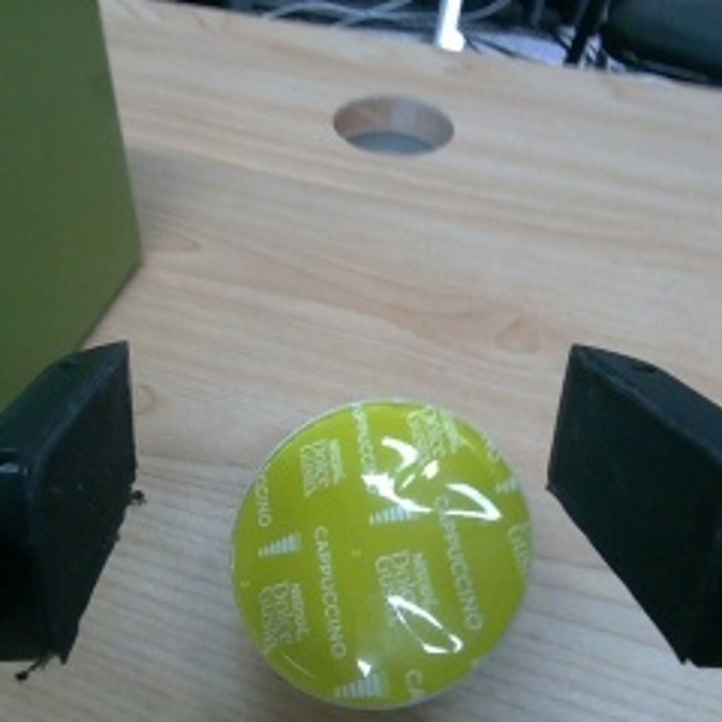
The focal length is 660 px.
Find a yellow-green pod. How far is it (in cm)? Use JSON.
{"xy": [380, 549], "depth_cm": 11.1}
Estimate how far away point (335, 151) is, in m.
0.259
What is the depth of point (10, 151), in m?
0.136
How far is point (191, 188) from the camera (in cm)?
24.2
